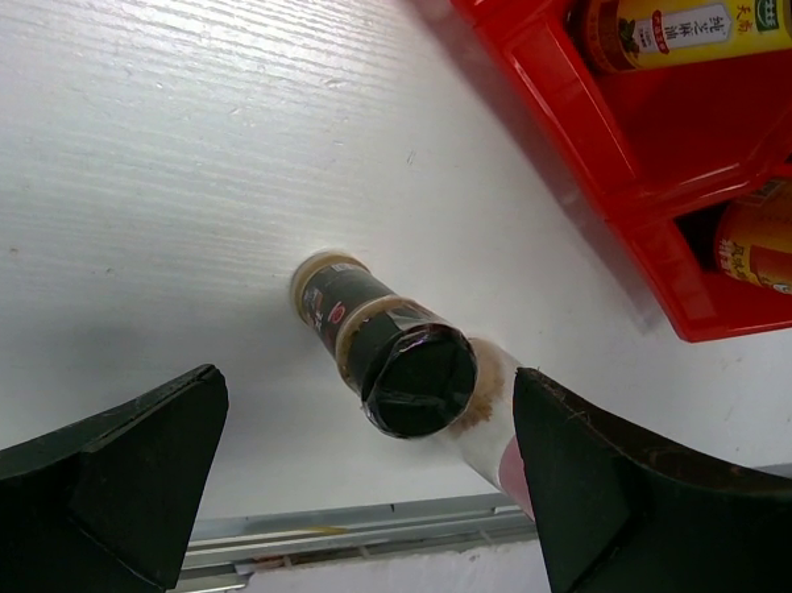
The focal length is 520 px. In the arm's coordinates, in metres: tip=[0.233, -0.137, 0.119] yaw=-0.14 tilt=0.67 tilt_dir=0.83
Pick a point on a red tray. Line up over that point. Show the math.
Red tray: pixel (664, 144)
Spot straight below the gripper: (278, 283)
Gap right in the image ≈ 0.189 m
Gap up in the image ≈ 0.063 m
Image right, in the arm's axes = (cos(yaw), sin(yaw)) = (cos(-0.14), sin(-0.14)) = (0.990, -0.140)
Image up, in the arm's axes = (-sin(yaw), cos(yaw)) = (0.140, 0.990)
Move = gap right · image right + gap up · image up = 0.189 · (0.990, -0.140) + 0.063 · (0.140, 0.990) = (0.196, 0.036) m
New position = tip + move = (0.233, -0.137) + (0.196, 0.036) = (0.429, -0.101) m
Length of the move = √(0.196² + 0.036²) = 0.199 m
Lined up before moving (within 0.02 m)? 0.199 ≥ 0.02, so no
